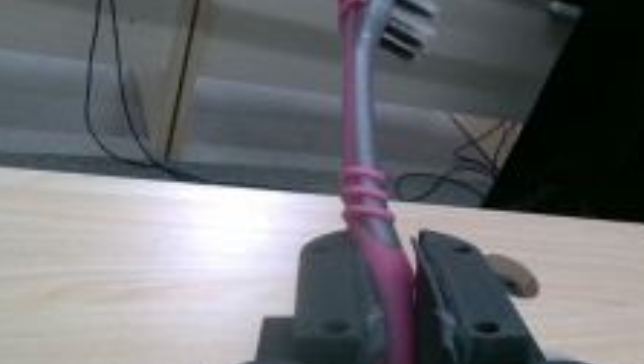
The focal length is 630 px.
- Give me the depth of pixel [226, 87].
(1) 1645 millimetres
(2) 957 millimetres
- 1
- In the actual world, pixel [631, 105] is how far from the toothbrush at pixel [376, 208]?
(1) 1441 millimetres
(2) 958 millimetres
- 1
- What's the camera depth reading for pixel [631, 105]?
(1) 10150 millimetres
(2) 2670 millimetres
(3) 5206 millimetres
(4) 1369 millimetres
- 4
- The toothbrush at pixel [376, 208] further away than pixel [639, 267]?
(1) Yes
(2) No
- 2
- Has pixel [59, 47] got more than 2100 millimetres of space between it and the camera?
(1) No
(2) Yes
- 1
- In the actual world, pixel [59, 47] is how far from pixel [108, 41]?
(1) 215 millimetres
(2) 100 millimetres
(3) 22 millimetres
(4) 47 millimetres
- 2
